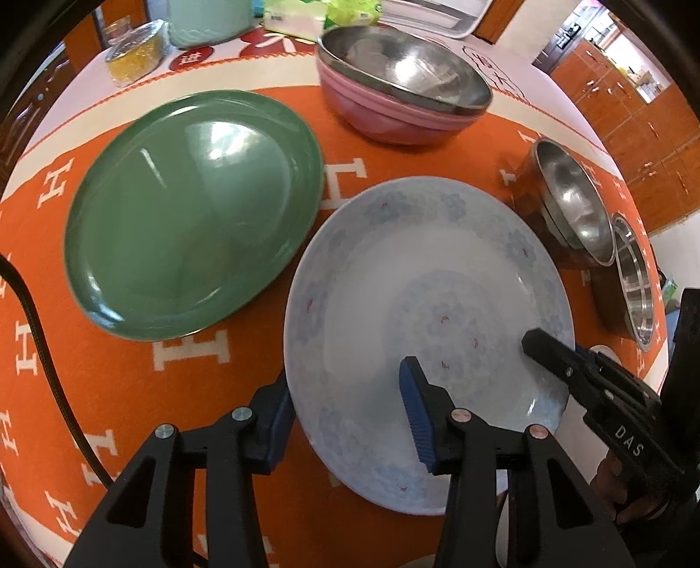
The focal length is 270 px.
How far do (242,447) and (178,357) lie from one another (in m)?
0.078

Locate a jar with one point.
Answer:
(136, 52)

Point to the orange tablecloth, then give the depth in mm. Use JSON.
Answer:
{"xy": [131, 393], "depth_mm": 106}

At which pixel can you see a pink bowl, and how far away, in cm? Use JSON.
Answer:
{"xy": [384, 117], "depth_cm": 12.6}

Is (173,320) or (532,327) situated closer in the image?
(173,320)

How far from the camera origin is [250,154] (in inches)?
5.58

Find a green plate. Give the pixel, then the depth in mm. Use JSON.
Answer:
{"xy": [192, 214], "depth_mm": 130}

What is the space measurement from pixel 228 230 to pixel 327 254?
6.0 cm

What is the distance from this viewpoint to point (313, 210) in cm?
13.1

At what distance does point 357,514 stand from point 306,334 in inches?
4.30

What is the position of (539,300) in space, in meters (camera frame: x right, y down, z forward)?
(0.128, 0.003, 0.147)

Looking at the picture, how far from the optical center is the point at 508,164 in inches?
7.91

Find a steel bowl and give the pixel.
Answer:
(407, 65)

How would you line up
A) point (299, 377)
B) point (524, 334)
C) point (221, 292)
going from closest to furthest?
point (299, 377) < point (221, 292) < point (524, 334)

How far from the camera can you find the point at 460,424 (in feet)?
0.233

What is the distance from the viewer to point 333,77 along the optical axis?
0.376ft

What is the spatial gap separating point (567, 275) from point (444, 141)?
162 mm

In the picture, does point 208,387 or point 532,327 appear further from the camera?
point 532,327

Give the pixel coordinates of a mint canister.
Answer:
[205, 22]

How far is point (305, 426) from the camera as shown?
0.092m

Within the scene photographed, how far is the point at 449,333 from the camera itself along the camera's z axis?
13.9 centimetres

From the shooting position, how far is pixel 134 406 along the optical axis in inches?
4.10

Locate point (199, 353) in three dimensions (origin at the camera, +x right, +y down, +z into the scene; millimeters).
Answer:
(-75, 29, 120)
